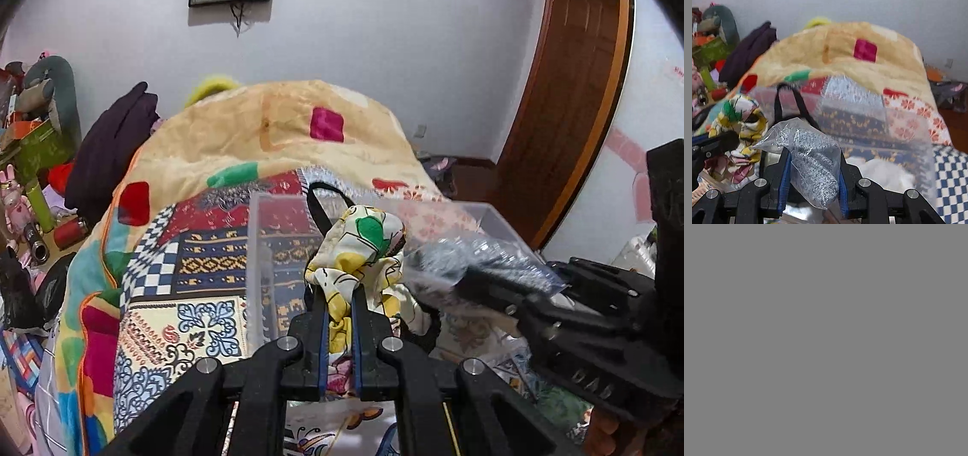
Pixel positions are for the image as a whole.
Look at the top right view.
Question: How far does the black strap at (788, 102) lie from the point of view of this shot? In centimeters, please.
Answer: ~22.4 centimeters

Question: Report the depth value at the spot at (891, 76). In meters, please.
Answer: ~0.509 meters

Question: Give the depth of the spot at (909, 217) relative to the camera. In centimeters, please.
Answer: ~5.6 centimeters

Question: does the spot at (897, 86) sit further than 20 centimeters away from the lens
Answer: yep

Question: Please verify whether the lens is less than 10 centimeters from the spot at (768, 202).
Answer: yep

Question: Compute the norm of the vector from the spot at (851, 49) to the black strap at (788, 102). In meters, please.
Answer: ~0.429 meters

